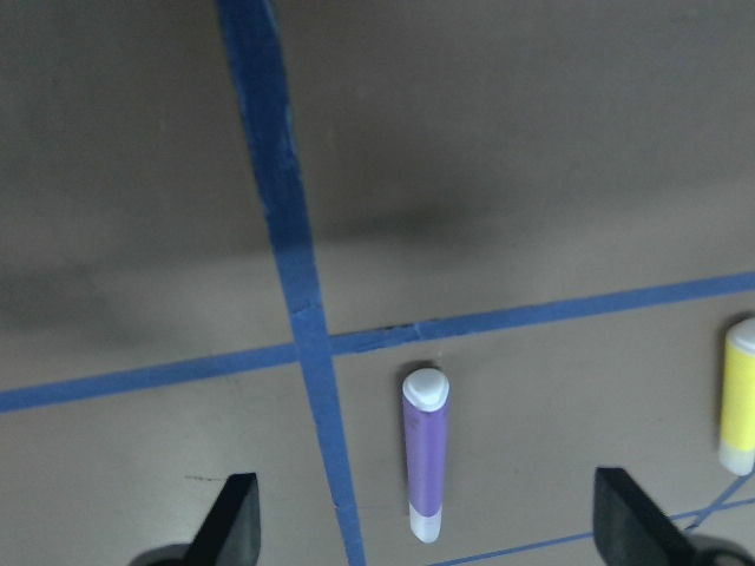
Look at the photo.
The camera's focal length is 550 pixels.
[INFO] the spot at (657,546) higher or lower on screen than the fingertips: lower
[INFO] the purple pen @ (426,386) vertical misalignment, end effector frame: 0.02 metres up
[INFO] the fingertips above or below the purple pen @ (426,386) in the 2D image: below
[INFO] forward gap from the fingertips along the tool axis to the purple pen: 0.02 metres
